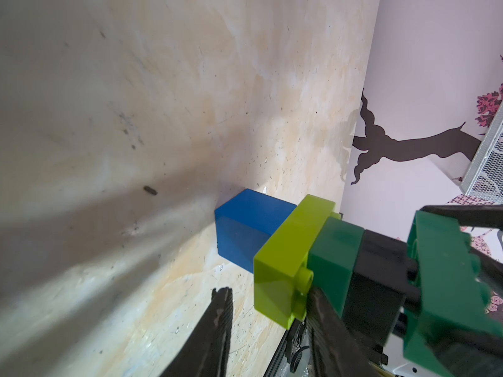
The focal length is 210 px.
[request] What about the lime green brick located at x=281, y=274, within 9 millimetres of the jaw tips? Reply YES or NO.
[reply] NO
